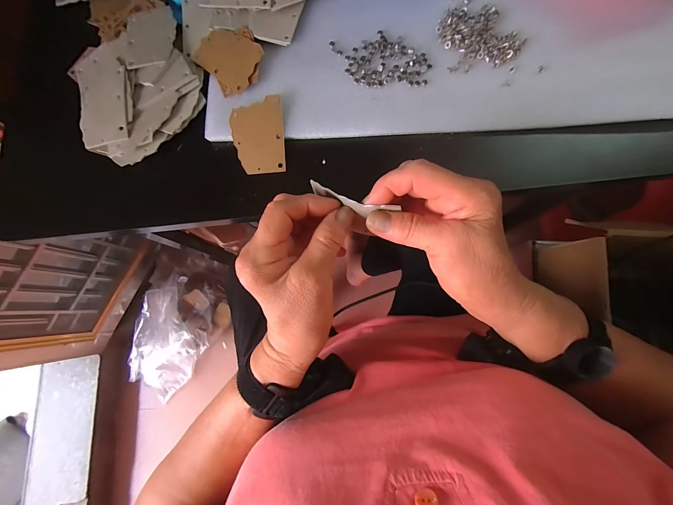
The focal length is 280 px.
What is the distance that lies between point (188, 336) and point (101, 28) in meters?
0.824

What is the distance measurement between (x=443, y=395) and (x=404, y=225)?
0.128 metres

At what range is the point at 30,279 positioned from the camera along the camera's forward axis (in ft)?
2.120

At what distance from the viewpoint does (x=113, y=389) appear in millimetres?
931

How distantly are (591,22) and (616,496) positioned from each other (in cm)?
42.3

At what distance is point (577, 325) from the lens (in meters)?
0.214

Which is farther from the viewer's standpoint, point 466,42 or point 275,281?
point 466,42

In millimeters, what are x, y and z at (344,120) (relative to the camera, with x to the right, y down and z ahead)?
(8, -137, 296)

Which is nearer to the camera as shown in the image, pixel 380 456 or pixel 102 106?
pixel 380 456

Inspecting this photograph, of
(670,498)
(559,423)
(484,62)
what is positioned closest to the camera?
(670,498)

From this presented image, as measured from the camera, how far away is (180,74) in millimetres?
308

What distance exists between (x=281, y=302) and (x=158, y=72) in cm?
29.9

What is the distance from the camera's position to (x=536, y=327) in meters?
0.206

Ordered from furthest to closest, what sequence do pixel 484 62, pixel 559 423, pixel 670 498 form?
pixel 484 62 → pixel 559 423 → pixel 670 498

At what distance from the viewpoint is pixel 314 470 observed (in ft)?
0.613

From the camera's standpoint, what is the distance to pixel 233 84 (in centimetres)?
30.4

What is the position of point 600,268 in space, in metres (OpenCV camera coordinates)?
(0.373, 0.023, 0.401)

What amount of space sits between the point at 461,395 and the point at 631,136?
292mm

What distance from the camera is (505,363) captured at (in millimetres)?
248

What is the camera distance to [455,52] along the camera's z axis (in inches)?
11.66

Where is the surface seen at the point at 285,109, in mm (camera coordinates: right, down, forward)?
(-53, -150, 298)

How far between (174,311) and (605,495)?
1031mm

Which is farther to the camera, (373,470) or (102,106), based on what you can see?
(102,106)
